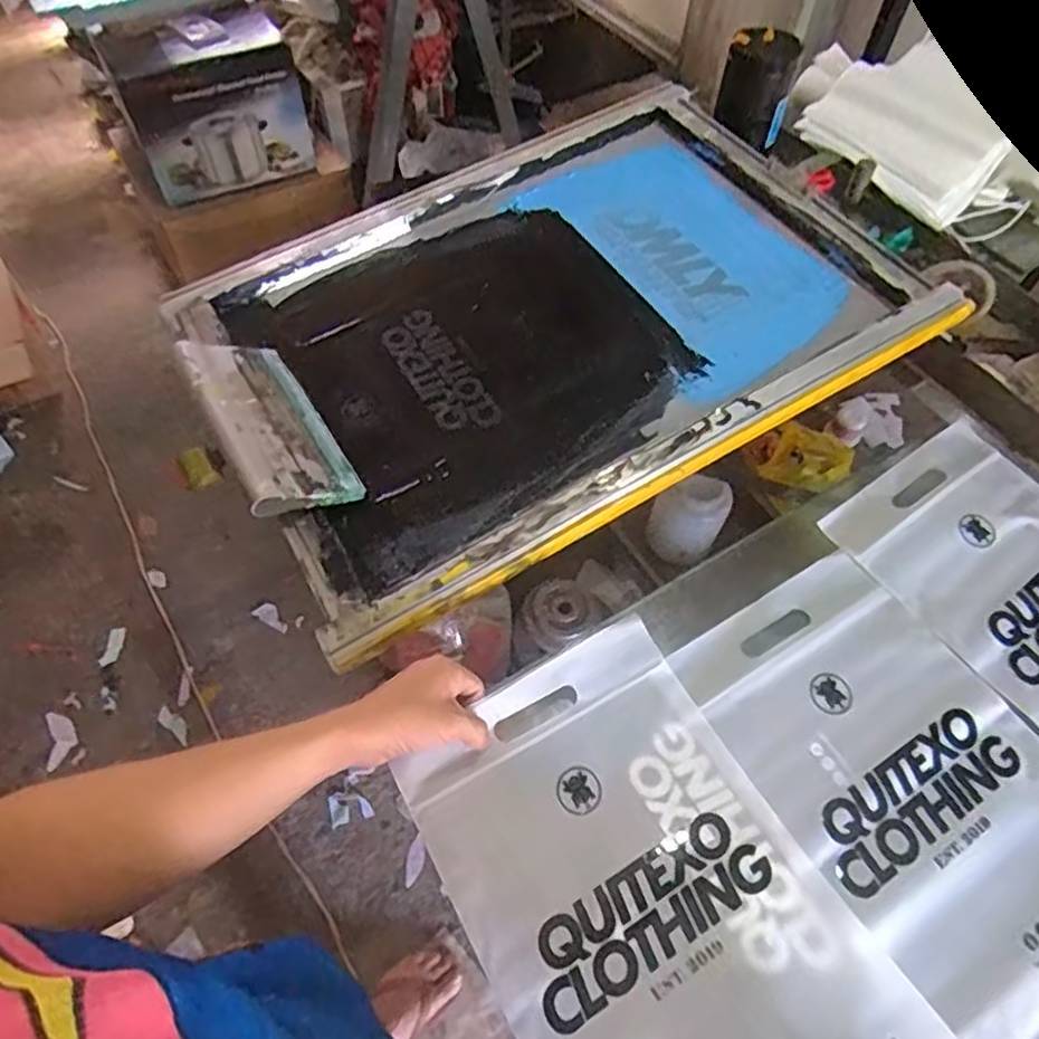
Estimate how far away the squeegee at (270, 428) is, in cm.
71.1
